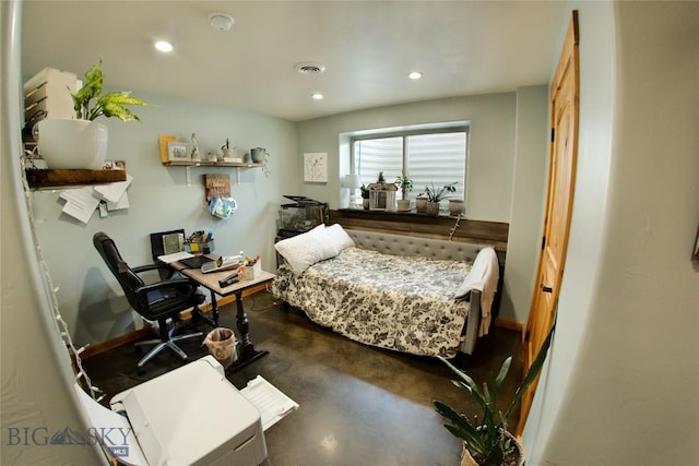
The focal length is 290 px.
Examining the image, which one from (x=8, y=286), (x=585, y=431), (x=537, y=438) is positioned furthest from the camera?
(x=537, y=438)

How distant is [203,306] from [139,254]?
3.17 feet

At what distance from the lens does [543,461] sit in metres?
0.88

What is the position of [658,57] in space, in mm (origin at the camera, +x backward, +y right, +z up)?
(-645, 691, 394)

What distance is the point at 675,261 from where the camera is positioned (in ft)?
2.22

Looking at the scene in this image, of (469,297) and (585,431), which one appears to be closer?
(585,431)

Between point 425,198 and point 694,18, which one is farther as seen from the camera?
point 425,198

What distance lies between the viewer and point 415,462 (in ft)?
5.32

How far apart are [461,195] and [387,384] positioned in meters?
2.32

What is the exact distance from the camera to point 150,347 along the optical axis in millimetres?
2730

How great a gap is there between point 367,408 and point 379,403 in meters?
0.10

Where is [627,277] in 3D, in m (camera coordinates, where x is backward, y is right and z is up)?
(-0.72, 0.69, -0.11)

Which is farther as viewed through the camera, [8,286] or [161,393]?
[161,393]

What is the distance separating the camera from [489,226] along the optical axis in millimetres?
3152

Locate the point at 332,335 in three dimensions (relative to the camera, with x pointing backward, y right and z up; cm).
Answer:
(-294, -17, -105)

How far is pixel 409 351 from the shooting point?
8.16 ft

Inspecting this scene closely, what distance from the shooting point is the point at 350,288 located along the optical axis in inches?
111

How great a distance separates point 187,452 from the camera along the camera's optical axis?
1.07 m

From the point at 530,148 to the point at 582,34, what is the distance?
1847 mm

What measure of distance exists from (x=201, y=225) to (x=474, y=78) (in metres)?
3.21

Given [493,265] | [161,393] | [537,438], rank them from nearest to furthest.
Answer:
[537,438]
[161,393]
[493,265]

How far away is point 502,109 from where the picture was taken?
9.58 feet

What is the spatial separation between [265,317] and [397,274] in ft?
5.20
